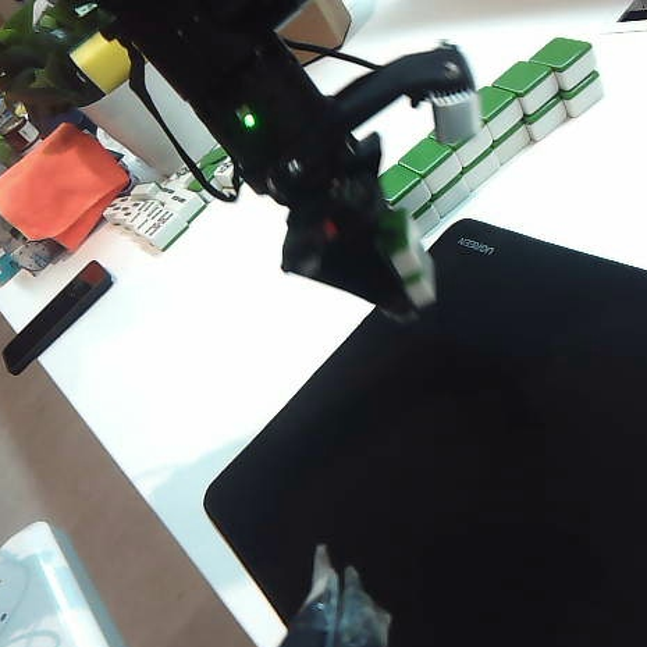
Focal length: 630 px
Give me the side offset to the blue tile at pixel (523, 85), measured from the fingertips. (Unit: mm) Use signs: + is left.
Not in frame.

Check whether the camera can see a tile. True or false?
True.

